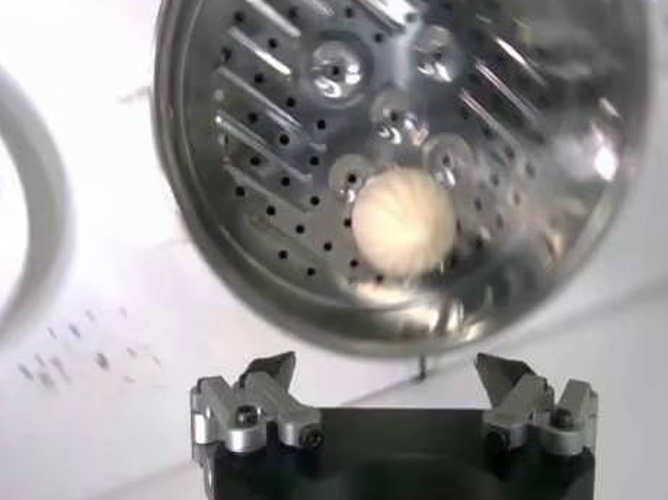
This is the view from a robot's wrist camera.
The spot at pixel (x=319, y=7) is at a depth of 34 centimetres.
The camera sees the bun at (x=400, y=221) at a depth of 34 centimetres.
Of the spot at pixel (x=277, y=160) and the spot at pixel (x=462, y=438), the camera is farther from the spot at pixel (x=277, y=160).
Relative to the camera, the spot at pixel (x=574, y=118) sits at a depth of 34 centimetres.
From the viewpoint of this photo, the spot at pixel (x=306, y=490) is 13 centimetres away.
